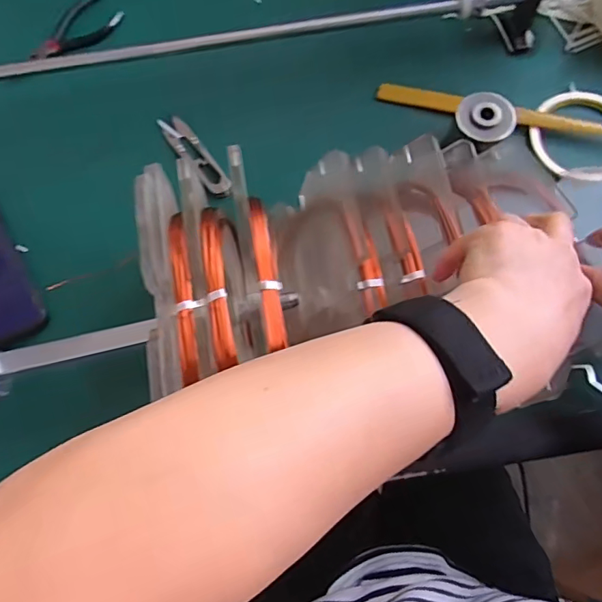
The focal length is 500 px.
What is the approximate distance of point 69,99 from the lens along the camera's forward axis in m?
0.613

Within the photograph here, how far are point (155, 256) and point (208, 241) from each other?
33 millimetres

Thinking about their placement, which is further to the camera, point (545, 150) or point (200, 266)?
point (545, 150)

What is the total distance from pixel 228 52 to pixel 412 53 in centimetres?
20.5

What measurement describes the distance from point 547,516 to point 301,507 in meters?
1.185

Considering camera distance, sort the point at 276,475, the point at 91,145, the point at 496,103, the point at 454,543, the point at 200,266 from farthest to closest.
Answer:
1. the point at 91,145
2. the point at 454,543
3. the point at 496,103
4. the point at 200,266
5. the point at 276,475

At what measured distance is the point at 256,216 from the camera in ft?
1.060

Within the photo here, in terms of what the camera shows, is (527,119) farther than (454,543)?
No

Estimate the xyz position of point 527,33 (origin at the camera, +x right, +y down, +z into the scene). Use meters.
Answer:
(0.215, -0.252, 0.479)

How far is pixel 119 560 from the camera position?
0.123 meters

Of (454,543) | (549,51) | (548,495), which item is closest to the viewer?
(549,51)

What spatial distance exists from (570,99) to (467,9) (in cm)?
13.1

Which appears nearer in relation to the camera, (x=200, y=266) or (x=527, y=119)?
(x=200, y=266)

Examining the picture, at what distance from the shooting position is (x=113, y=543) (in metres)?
0.124

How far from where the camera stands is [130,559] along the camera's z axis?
12.4 cm

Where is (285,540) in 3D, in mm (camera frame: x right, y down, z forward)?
(-5, 72, 146)

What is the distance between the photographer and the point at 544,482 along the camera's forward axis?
109.2cm

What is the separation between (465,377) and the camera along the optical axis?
179 millimetres

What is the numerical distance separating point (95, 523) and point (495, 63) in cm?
52.5

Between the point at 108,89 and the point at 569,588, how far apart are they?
3.655 ft

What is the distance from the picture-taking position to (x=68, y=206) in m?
0.663

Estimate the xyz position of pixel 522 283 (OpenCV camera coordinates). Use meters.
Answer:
(0.103, -0.008, 0.230)

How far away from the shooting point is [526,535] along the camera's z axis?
1.752 ft
